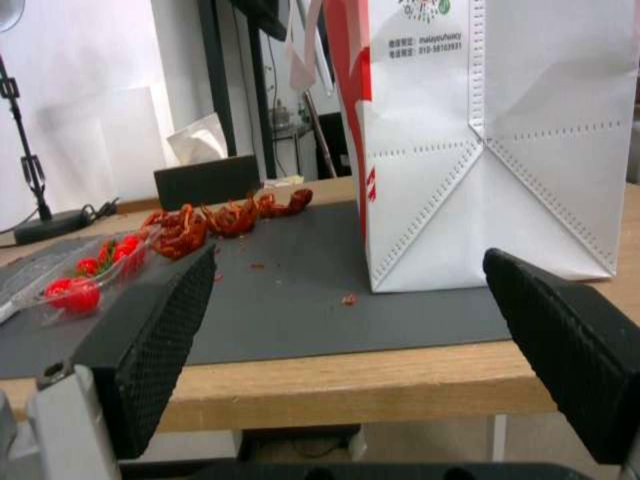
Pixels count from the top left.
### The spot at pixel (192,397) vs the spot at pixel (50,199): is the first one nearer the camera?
Yes

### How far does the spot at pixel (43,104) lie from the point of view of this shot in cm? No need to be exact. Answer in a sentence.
The camera sees the spot at pixel (43,104) at a depth of 89 cm.

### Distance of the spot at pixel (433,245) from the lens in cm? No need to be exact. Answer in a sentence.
The distance between the lens and the spot at pixel (433,245) is 29 cm.

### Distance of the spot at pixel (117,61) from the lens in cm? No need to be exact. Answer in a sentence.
The range from the camera to the spot at pixel (117,61) is 84 cm.

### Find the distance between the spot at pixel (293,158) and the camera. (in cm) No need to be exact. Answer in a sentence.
In camera coordinates, the spot at pixel (293,158) has a depth of 193 cm.

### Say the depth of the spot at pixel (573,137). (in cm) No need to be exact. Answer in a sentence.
The camera is separated from the spot at pixel (573,137) by 25 cm.

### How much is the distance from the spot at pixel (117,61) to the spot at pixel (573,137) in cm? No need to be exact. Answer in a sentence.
The segment joining the spot at pixel (117,61) and the spot at pixel (573,137) has a length of 99 cm.

